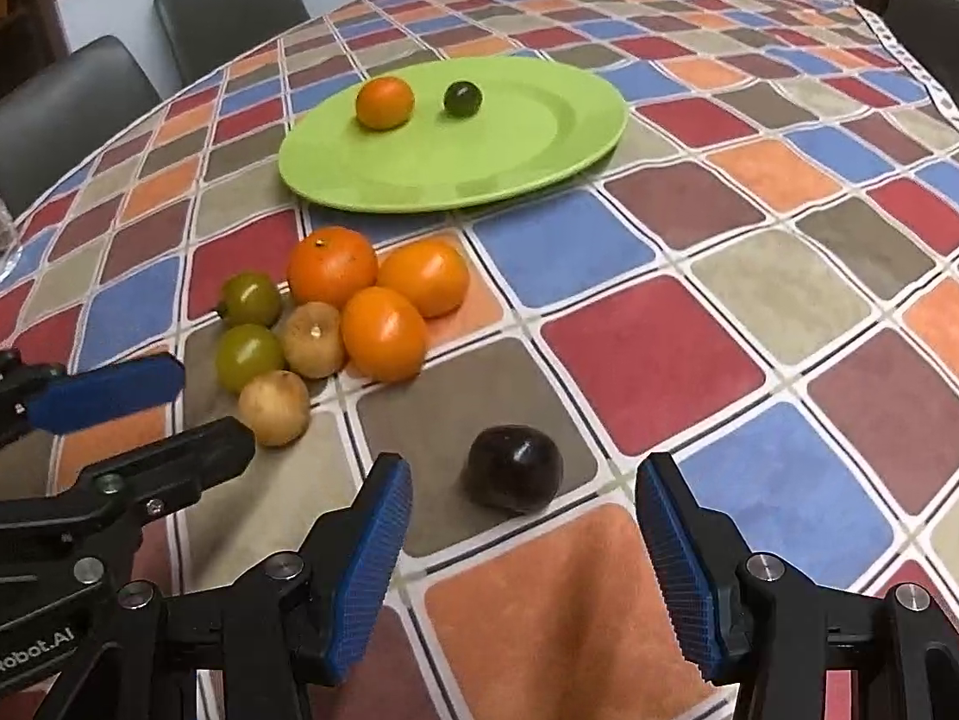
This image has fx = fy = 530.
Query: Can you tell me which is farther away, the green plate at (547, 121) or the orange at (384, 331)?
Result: The green plate is further.
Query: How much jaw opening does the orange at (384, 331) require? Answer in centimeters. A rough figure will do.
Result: It measures about 3 centimetres.
